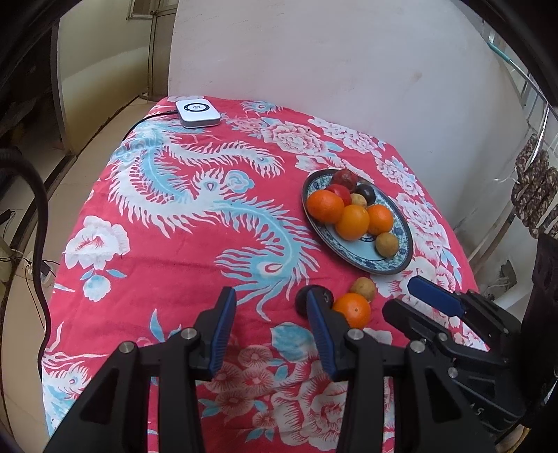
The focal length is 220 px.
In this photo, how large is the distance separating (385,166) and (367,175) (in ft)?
0.334

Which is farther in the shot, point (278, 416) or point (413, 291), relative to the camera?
point (413, 291)

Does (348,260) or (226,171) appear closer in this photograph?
(348,260)

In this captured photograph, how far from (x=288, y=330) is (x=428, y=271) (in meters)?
0.204

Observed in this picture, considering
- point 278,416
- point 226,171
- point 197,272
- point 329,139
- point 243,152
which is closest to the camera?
point 278,416

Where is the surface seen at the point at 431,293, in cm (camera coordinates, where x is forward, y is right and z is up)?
(13.5, 13.5, -4.6)

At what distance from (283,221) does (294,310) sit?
85 millimetres

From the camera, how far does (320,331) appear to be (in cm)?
8.4

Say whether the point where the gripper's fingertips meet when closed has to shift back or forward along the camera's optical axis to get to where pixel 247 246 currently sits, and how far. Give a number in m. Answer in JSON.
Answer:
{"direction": "forward", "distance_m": 0.044}

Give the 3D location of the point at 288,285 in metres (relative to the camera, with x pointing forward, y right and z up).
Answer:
(0.162, 0.015, -0.037)

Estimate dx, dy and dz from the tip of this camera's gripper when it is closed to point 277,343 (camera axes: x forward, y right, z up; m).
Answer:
(0.003, 0.006, -0.037)

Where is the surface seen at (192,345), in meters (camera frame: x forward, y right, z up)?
(0.070, -0.029, -0.041)

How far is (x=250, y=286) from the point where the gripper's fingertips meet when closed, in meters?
0.027

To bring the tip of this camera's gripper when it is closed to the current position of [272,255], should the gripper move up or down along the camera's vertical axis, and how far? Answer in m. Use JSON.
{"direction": "up", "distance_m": 0.020}

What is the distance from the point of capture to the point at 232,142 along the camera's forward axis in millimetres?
248

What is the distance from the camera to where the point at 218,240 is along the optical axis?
171 mm

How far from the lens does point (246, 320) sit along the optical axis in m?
0.138

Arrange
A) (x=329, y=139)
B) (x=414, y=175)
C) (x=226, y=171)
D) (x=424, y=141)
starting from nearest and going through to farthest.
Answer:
1. (x=226, y=171)
2. (x=329, y=139)
3. (x=414, y=175)
4. (x=424, y=141)

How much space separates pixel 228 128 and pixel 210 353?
0.302 metres

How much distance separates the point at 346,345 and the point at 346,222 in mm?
132

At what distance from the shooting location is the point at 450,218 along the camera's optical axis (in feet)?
2.490

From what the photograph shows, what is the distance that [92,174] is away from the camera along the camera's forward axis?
876 millimetres

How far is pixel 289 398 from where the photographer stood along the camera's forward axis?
0.111 m

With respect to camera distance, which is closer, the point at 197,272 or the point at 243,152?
the point at 197,272

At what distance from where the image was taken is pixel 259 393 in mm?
110

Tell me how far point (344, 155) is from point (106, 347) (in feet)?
1.284

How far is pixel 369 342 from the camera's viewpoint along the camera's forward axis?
6.9cm
